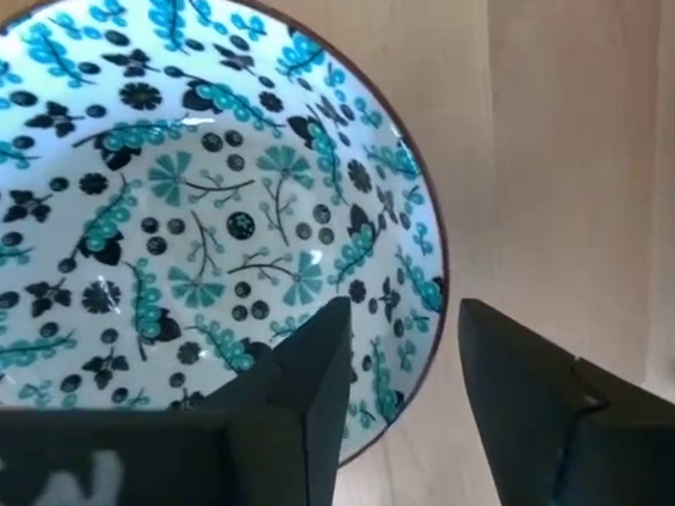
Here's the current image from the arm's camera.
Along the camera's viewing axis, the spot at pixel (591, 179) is 0.15 m out.
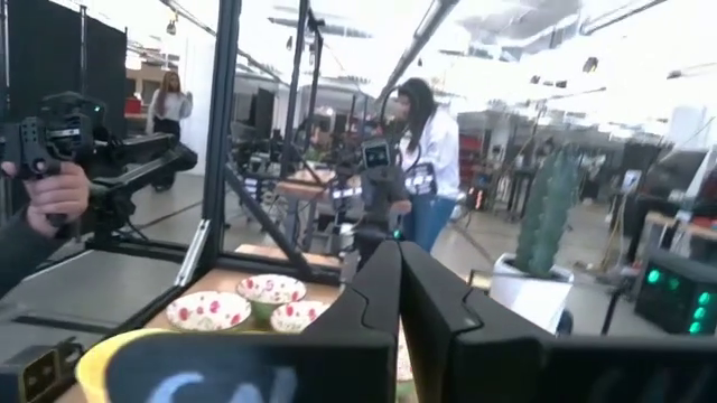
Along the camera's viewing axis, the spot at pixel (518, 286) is 0.61 m out.
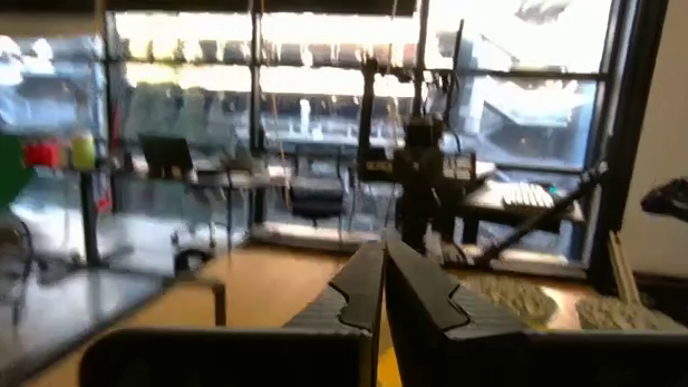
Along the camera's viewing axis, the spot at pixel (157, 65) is 3.33 m out.
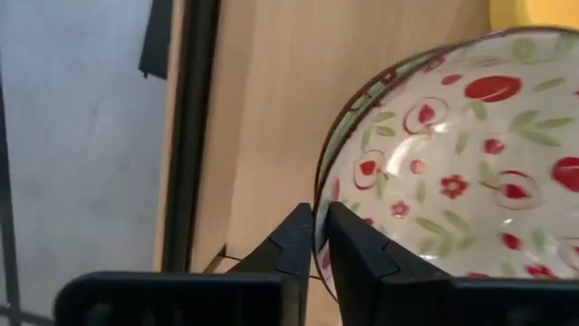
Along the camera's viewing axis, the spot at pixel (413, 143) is 0.12 m out.
